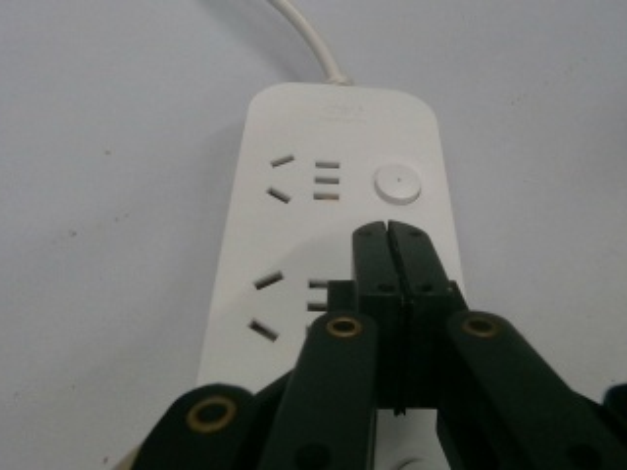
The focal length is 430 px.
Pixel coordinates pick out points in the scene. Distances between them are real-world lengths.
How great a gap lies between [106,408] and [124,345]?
0.060 ft

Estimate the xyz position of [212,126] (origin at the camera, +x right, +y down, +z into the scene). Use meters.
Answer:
(-0.043, -0.047, 0.186)

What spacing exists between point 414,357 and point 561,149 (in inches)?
6.25

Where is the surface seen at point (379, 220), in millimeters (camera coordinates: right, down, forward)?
(20, -4, 126)

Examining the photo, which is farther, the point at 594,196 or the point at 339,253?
the point at 594,196

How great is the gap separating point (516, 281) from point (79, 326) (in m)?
0.147

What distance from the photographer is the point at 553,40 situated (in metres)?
0.235

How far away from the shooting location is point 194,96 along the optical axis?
0.195 metres

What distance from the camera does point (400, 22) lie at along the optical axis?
0.236 m

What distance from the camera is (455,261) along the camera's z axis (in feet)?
0.371

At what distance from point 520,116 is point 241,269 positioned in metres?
0.159

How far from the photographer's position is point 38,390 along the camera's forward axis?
4.97 inches

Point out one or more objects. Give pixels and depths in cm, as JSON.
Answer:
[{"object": "power strip", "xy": [339, 128], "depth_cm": 14.4}]

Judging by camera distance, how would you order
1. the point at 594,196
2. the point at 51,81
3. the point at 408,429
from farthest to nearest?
the point at 51,81 > the point at 594,196 > the point at 408,429

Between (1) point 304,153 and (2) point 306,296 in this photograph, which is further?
(1) point 304,153

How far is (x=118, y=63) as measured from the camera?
0.675 ft

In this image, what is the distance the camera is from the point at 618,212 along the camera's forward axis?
168mm

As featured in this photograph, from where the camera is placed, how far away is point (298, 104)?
150 millimetres
